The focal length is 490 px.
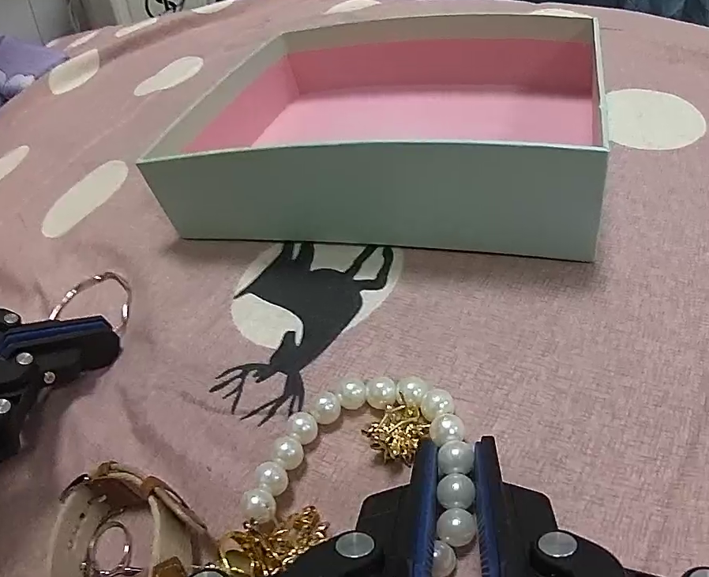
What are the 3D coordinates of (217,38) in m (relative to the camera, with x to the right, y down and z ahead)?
(-0.153, -0.256, 0.443)

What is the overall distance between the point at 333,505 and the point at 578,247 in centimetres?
11.6

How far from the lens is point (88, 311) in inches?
8.16

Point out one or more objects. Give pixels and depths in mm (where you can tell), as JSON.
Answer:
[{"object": "watch", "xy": [96, 555], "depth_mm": 125}, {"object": "pearl bracelet", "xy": [301, 436]}]

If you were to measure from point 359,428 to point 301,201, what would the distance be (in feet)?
0.301

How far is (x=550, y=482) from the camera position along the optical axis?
10.9 cm

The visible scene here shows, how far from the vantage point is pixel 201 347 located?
6.99 inches

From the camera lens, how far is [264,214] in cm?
20.0

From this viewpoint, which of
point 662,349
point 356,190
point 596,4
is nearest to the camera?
point 662,349

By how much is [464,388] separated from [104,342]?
0.144 metres

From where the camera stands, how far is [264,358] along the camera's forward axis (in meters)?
0.167

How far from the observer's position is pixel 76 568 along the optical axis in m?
0.121

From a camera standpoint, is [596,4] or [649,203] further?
[596,4]

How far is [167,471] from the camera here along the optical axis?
5.61 inches

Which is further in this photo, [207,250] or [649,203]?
[207,250]

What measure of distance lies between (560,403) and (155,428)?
0.437 ft

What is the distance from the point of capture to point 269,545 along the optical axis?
0.349 feet

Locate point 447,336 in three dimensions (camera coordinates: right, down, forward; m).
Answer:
(0.030, 0.015, 0.153)
